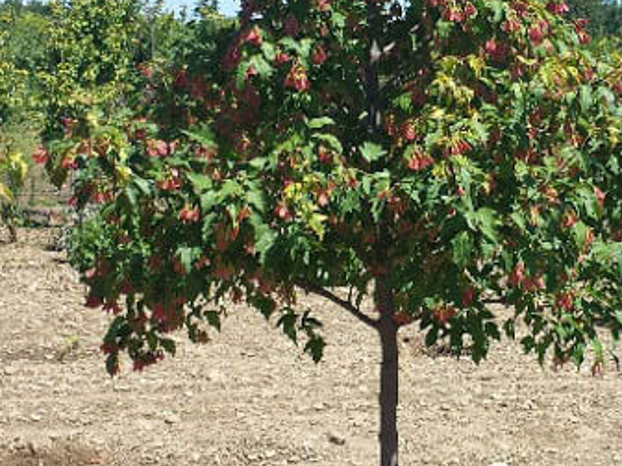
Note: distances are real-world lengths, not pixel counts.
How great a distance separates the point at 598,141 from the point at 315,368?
9.23 meters

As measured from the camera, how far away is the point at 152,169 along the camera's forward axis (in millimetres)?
5217

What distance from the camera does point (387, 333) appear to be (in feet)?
21.0

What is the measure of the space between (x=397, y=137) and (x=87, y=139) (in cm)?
139

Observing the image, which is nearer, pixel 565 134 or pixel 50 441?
pixel 565 134

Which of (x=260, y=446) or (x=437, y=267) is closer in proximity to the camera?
(x=437, y=267)

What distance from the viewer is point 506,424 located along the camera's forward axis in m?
12.0

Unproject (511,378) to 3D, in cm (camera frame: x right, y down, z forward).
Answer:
(237, 171, 1371)

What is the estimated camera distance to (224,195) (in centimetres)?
497

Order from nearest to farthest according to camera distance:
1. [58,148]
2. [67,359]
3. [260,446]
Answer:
[58,148], [260,446], [67,359]

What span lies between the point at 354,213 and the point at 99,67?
20.2m

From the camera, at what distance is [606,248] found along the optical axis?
5220 millimetres

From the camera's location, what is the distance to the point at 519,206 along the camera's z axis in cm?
501

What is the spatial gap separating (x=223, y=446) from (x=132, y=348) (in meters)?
5.66

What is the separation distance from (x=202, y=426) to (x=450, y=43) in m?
7.33

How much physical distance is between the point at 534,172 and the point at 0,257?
17.9m

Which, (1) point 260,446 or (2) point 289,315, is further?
(1) point 260,446

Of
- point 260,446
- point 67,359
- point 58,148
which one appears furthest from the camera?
point 67,359

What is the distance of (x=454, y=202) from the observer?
4.81 metres

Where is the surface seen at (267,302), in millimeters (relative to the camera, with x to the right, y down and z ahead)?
(-201, 334, 5787)

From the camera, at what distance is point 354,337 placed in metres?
15.9

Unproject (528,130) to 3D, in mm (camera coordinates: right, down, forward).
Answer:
(971, -459, 5145)

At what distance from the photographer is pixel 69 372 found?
13961mm
